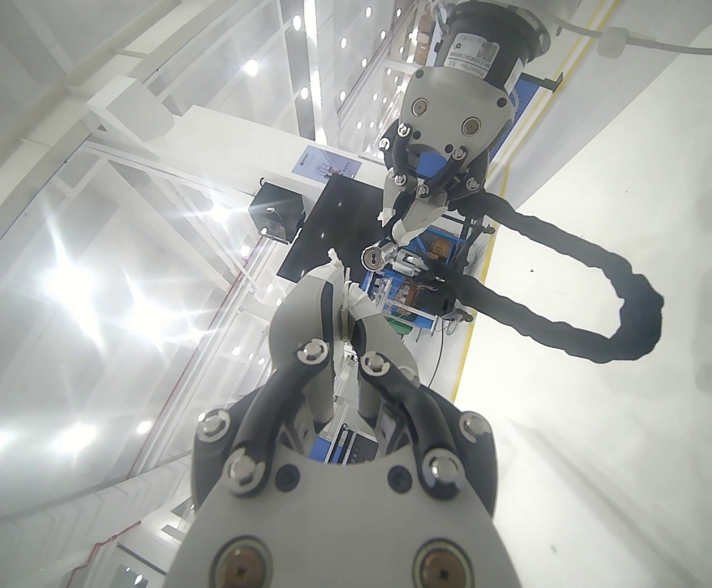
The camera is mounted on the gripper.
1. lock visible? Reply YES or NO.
YES
